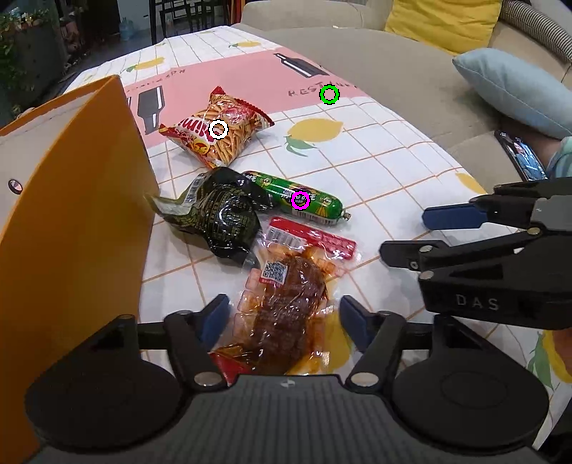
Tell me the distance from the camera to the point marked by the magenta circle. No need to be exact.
169 mm

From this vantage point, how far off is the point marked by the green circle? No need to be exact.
292 mm

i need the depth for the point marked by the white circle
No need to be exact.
198 mm

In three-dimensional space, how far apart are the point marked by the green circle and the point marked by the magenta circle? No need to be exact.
202 mm

